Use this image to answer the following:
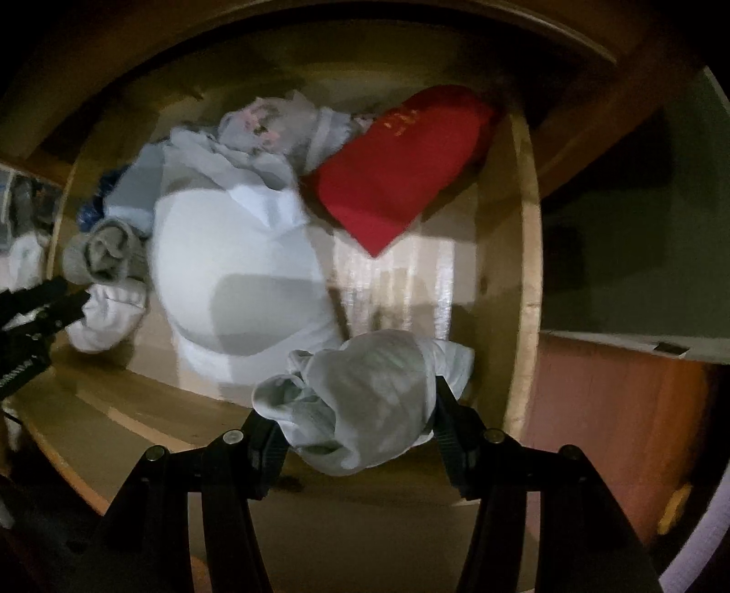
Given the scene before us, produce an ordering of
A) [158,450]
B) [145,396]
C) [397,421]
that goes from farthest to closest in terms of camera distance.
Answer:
[145,396]
[397,421]
[158,450]

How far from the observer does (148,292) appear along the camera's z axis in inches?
8.95

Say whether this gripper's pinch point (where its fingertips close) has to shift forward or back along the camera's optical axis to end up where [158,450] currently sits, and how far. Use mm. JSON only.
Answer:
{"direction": "back", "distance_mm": 67}

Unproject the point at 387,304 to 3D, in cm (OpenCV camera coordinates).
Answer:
(1.7, -0.5, 20.3)

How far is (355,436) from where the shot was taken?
3.29 inches

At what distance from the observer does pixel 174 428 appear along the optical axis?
149 mm

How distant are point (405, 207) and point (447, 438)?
0.147m

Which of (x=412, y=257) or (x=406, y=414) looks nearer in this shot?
(x=406, y=414)

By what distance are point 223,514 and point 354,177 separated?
188 mm

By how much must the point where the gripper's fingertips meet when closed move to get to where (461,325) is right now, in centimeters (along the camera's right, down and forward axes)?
(6.8, -2.6, 6.1)

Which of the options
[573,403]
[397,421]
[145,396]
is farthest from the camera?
[573,403]

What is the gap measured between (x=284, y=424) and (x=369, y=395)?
0.030 metres

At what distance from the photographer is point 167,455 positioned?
2.44 inches

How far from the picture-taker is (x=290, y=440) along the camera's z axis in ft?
0.275

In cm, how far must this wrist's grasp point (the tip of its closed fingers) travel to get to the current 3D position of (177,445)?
13.0

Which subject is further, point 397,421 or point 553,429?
point 553,429

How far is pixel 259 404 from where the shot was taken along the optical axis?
0.085 metres

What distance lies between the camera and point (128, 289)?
0.652 feet

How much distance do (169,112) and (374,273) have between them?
0.974 feet

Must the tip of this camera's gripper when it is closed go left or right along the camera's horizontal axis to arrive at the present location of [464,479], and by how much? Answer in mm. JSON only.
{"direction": "right", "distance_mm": 28}

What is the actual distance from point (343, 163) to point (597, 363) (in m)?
0.840

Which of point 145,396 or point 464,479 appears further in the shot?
point 145,396

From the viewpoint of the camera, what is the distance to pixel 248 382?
0.652ft

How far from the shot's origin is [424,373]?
0.337 ft

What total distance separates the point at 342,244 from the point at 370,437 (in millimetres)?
151

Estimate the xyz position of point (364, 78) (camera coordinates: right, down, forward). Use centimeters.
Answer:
(0.1, -19.7, 17.6)

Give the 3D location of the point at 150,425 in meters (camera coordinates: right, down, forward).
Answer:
(-0.150, 0.080, 0.143)
